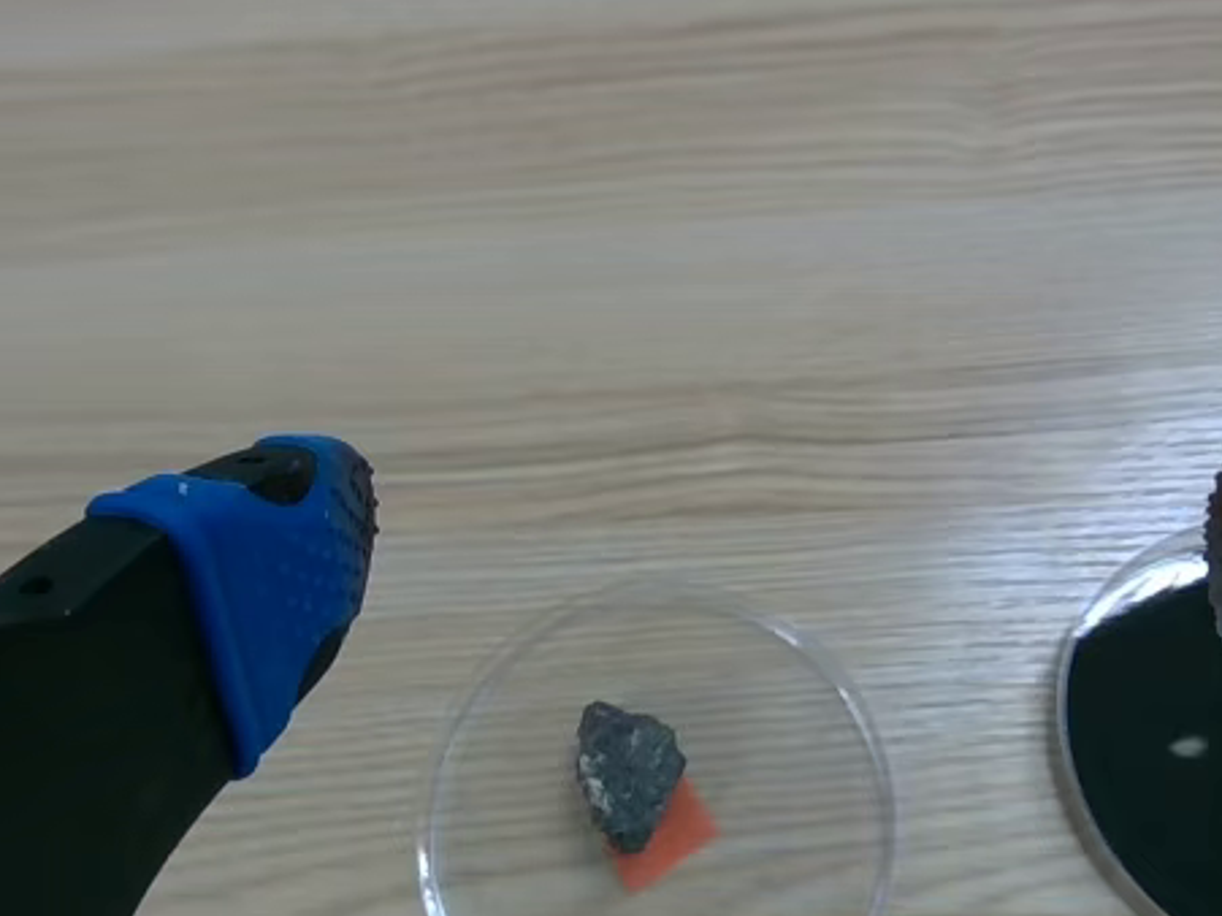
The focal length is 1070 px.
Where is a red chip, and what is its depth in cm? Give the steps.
Pixel: (670, 844)
Edges: (629, 888), (703, 802)
Apparent size = √((703 - 629)² + (888 - 802)²) = 113 px
True size ≈ 2.2 cm
Distance = focal length × true size / apparent size = 1070 × 2.2 / 113 = 20.8 cm
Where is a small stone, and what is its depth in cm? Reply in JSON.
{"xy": [627, 771], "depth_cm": 19.8}
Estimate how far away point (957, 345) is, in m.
0.257
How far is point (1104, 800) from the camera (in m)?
0.204
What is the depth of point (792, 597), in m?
0.231
